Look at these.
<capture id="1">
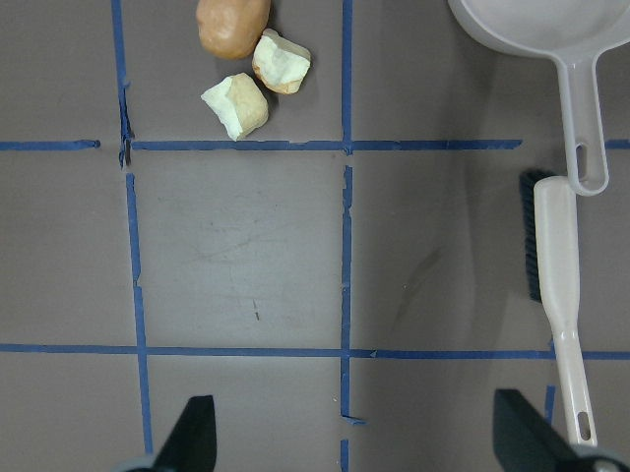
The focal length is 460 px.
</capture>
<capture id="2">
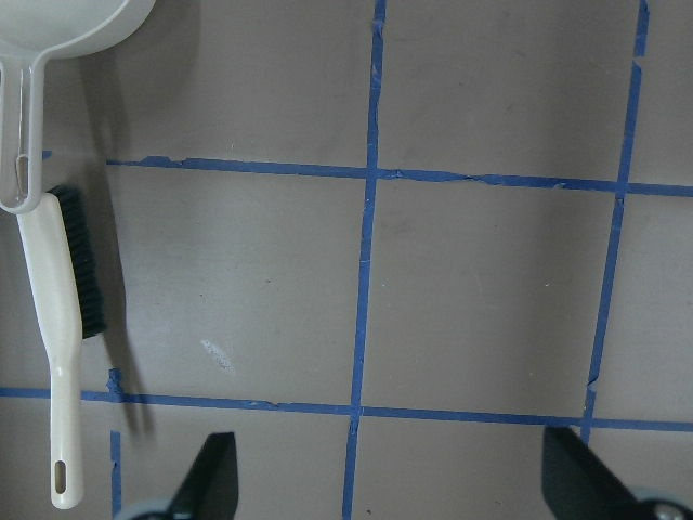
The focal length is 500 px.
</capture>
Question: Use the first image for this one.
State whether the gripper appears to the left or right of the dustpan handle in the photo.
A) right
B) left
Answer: B)

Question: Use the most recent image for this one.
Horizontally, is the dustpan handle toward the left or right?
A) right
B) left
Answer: B)

